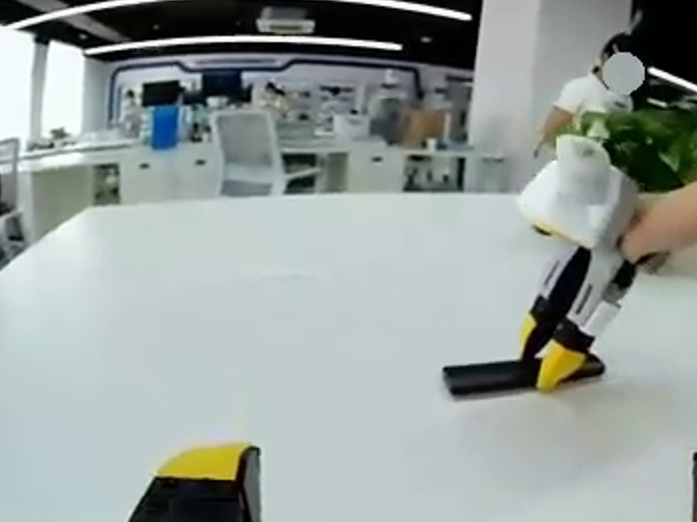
Comparing the potted plant near (661, 151) and the remote near (493, 376), the smaller distance from the camera belongs to the remote.
The estimated distance from the potted plant near (661, 151) to the table near (179, 328) is 75.3 centimetres.
In camera coordinates, the table near (179, 328) has a depth of 44.4 centimetres.
Between point (448, 518) and the remote near (493, 376), the distance is 14.6 centimetres.
Point (481, 478) lies at roughly 24.1 centimetres from the camera.
The camera is separated from point (448, 518) by 21.3 centimetres.
The camera is separated from point (583, 518) by 19.2 centimetres.
